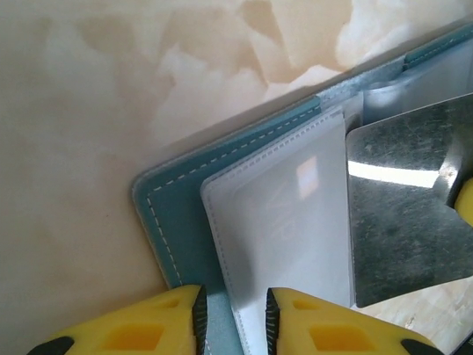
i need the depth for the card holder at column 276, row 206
9.9 cm or so.
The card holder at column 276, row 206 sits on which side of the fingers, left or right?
Right, I think.
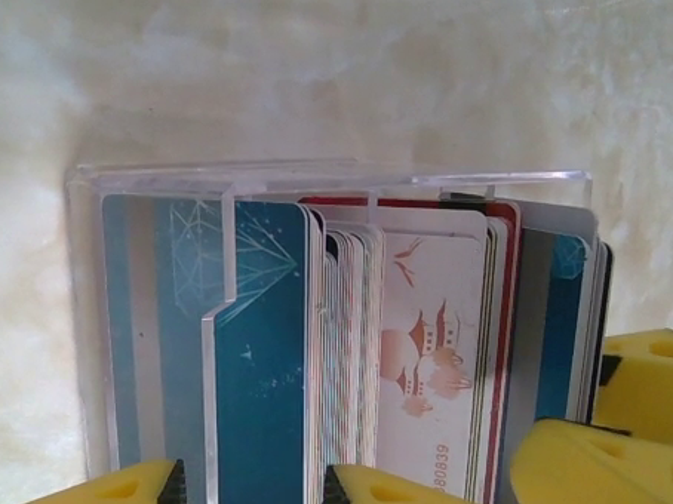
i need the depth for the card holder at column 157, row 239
12.8 cm or so.
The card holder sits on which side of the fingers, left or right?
Left, I think.
